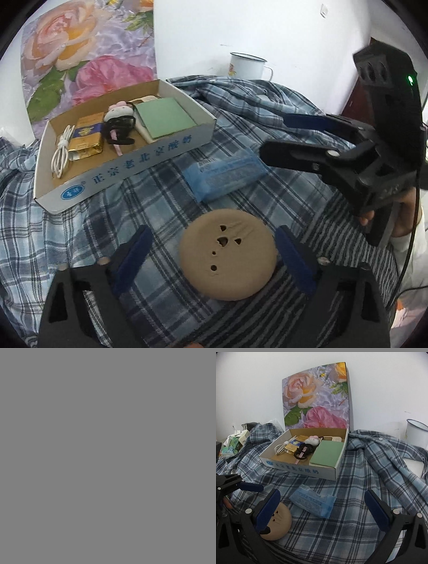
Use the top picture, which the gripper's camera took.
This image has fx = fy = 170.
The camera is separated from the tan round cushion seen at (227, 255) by 11.9cm.
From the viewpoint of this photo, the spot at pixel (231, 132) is 24.2cm away.
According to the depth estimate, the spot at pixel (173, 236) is 13.9cm from the camera.
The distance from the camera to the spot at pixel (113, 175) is 14.9cm.
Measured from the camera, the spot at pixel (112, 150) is 18.9cm away.
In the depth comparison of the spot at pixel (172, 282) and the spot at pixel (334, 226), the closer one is the spot at pixel (172, 282).
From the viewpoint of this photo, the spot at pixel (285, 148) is 9.4cm away.
